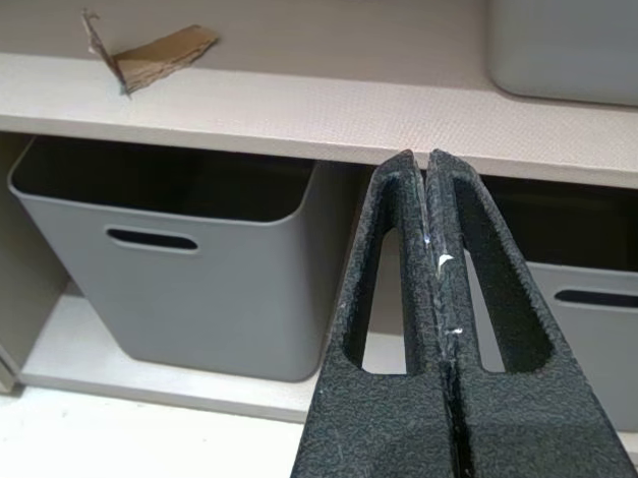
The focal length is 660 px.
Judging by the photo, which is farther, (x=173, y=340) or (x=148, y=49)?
(x=173, y=340)

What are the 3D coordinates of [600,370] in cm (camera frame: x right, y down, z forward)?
(26.5, 12.4, 60.6)

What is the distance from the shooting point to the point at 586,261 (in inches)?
30.22

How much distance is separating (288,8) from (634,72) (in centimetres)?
26.5

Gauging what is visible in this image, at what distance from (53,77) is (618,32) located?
14.96 inches

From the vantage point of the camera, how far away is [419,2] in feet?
1.671

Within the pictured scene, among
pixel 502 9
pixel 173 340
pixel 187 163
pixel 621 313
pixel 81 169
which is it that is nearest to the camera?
pixel 502 9

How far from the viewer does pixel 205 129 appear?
0.431m

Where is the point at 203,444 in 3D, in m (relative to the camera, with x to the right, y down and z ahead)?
(-0.126, 0.226, 0.752)

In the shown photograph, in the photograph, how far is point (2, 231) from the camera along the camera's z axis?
0.699m

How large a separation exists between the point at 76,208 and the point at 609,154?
1.340 ft

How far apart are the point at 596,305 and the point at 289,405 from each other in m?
0.368

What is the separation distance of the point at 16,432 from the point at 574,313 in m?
0.614

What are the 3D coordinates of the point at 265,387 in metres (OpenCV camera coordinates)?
(-0.059, 0.167, 0.759)

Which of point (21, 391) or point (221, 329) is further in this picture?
point (21, 391)

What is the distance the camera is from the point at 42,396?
79.4cm

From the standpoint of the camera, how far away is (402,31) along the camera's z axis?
487 millimetres

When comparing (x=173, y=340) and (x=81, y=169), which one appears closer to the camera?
(x=81, y=169)

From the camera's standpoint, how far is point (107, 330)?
73.2cm

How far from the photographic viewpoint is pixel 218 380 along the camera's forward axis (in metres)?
0.766

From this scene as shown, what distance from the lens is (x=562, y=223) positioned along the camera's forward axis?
81.0 centimetres

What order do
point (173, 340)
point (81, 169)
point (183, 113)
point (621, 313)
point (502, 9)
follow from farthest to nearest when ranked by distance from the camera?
point (173, 340), point (81, 169), point (621, 313), point (183, 113), point (502, 9)

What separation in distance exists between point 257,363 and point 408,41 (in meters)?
0.398
